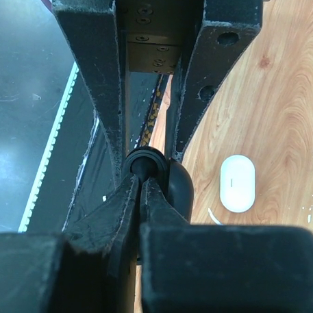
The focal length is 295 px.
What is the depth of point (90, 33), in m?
0.10
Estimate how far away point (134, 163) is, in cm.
15.3
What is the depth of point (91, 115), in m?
0.41
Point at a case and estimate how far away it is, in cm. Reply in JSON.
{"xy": [238, 183], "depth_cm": 33.9}
